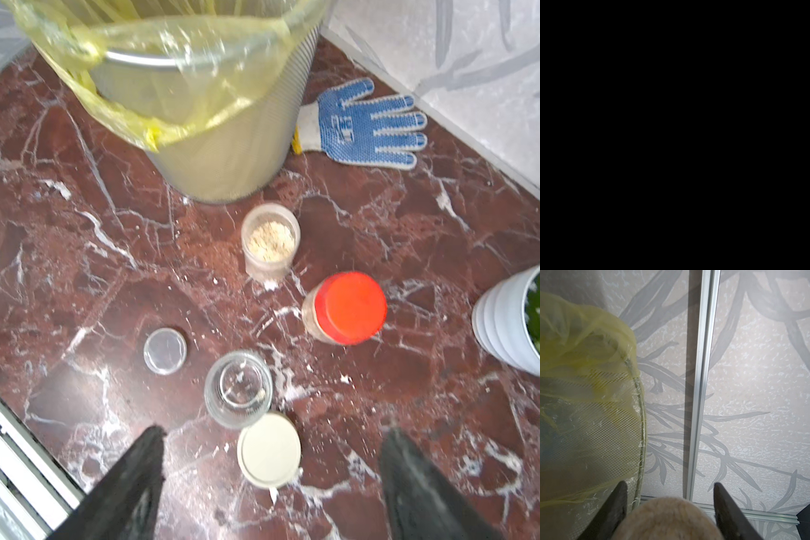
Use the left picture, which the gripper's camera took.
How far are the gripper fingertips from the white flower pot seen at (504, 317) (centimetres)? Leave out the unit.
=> 38.5
